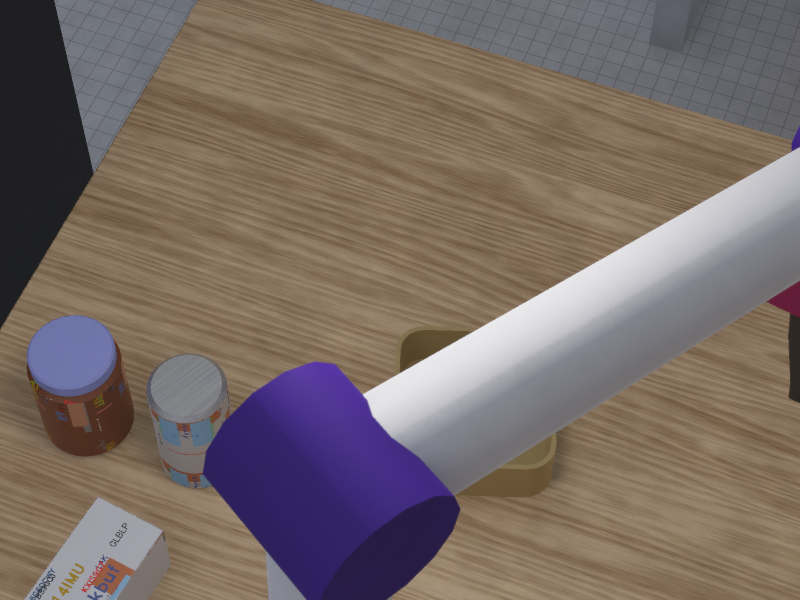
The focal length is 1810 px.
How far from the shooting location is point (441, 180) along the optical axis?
1741 mm

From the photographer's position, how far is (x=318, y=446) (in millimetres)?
820

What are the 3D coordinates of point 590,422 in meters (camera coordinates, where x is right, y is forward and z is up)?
(0.168, 1.594, -0.108)

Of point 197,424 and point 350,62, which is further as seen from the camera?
point 350,62

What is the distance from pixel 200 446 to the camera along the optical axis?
1.493 metres

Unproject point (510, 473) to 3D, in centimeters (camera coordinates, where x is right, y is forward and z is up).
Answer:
(9.3, 151.8, -14.6)

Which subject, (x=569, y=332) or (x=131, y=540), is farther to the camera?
(x=131, y=540)

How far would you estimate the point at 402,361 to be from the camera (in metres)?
1.606

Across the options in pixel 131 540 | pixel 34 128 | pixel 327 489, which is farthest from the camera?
pixel 34 128

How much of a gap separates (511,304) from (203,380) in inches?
12.93

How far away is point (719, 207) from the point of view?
97.6 centimetres

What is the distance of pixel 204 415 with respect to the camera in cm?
146.0

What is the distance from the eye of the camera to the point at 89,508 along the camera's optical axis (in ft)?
4.838

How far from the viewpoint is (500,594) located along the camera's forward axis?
150.4 cm

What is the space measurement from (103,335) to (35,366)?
0.201ft

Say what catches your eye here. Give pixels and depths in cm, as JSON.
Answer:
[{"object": "jar", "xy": [80, 385], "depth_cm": 147.9}]

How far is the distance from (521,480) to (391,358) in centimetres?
18.1

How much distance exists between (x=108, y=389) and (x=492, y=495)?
338mm
